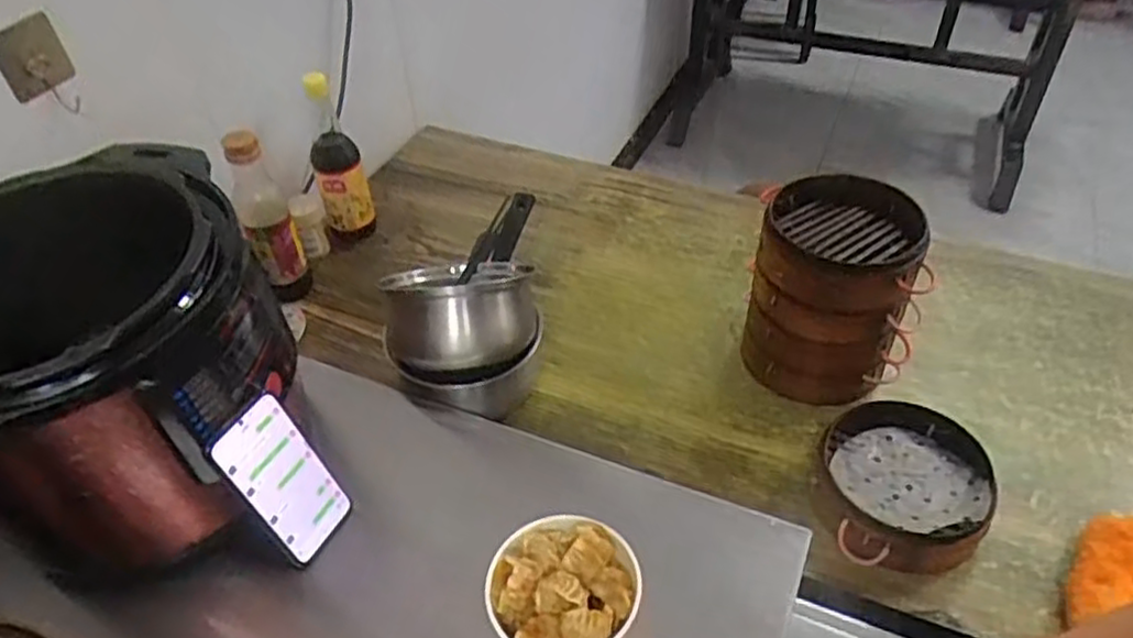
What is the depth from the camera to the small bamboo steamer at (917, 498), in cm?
79.9
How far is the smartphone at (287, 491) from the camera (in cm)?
68.6
